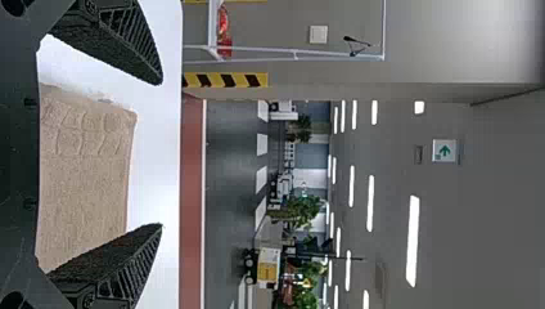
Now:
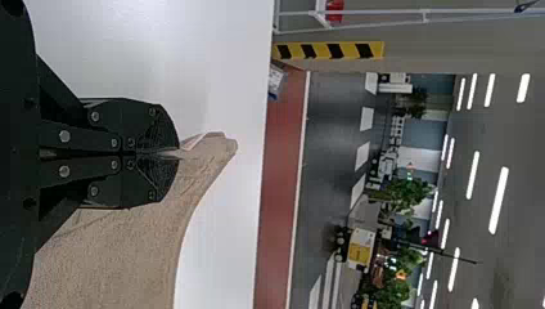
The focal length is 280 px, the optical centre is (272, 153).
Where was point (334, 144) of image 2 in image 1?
[235, 169]
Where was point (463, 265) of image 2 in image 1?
[354, 264]
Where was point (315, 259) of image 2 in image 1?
[227, 285]
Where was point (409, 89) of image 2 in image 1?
[295, 116]
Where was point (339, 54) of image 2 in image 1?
[232, 83]
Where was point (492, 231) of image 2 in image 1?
[370, 229]
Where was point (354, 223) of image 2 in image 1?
[260, 243]
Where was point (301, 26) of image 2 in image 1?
[195, 58]
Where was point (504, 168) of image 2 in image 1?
[371, 176]
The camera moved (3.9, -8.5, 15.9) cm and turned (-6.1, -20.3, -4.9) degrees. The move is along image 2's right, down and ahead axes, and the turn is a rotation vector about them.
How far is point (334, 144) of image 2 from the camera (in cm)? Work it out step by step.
Same point in image 1: (235, 169)
Lens distortion: small
Without the rotation = (235, 169) rotated by (6.1, 20.3, 4.9) degrees = (335, 140)
Disparity in y = 140 − 144 = -4 px, too small to triangulate
Depth by eye ≈ 442.8 cm
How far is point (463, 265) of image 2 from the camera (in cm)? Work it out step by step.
Same point in image 1: (354, 264)
Lens distortion: small
Without the rotation = (354, 264) rotated by (6.1, 20.3, 4.9) degrees = (462, 259)
Disparity in y = 259 − 265 = -6 px, too small to triangulate
Depth by eye ≈ 670.2 cm
